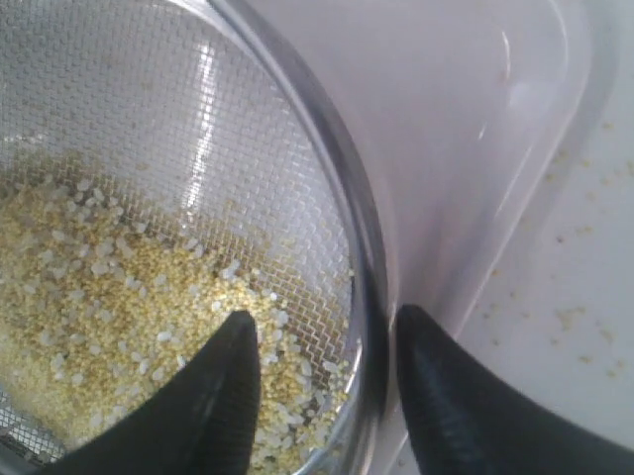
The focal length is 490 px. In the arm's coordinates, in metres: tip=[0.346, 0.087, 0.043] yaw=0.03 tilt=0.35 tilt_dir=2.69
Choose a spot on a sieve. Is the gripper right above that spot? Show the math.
Sieve: at (181, 104)
Where the gripper would land: (345, 317)
Gap right in the image: about -0.054 m
Gap up in the image: about 0.060 m
Image right, in the arm's axes = (cos(yaw), sin(yaw)) = (cos(0.03), sin(0.03)) = (1.000, 0.030)
Image up, in the arm's axes = (-sin(yaw), cos(yaw)) = (-0.030, 1.000)
Move = gap right * image right + gap up * image up = -0.054 * (1.000, 0.030) + 0.060 * (-0.030, 1.000) = (-0.056, 0.058) m
Goal = tip + move = (0.346, 0.087) + (-0.056, 0.058) = (0.290, 0.145) m
Length of the move = sqrt((-0.056)^2 + 0.058^2) = 0.081 m
Lined up (within 0.02 m)? 0.081 >= 0.02, so no
